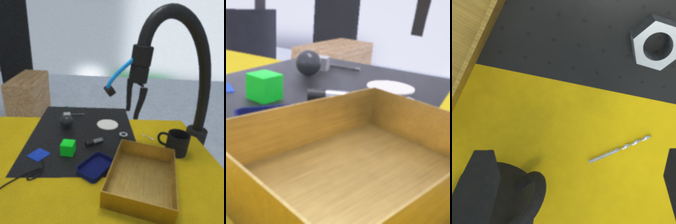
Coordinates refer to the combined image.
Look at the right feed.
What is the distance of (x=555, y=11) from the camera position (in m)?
0.215

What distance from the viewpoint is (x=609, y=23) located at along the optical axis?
0.715 feet

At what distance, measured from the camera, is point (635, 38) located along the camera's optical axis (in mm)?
206

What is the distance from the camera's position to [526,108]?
262 millimetres

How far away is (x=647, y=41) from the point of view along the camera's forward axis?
22.4cm

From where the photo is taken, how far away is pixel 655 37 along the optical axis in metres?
0.222

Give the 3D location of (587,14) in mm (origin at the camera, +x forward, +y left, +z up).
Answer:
(215, -16, 68)

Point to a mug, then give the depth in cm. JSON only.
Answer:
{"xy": [517, 195], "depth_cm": 27.6}

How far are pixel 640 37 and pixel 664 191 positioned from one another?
0.590ft

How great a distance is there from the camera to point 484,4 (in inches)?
8.35

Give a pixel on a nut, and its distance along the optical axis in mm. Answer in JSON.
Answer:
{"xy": [662, 53], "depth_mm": 219}

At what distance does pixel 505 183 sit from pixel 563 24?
14.8 cm

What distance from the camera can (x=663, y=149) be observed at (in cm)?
28.2

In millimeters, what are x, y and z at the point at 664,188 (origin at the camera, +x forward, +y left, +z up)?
(310, -103, -78)
